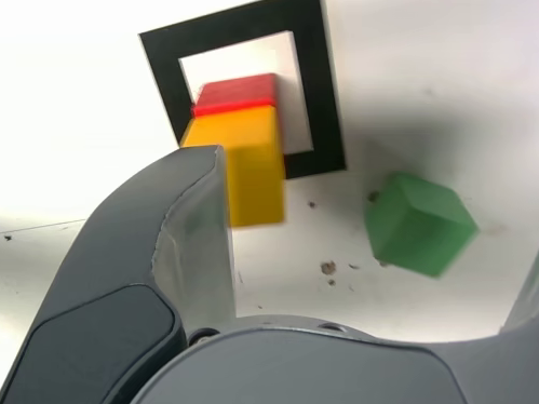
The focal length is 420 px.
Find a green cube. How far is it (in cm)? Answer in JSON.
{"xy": [419, 223], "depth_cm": 22.3}
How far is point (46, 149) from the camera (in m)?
0.273
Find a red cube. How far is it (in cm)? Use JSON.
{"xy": [234, 93], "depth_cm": 21.2}
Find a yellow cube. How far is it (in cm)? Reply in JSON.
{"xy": [246, 163], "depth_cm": 16.8}
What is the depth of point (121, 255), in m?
0.082
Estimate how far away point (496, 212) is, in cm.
25.9
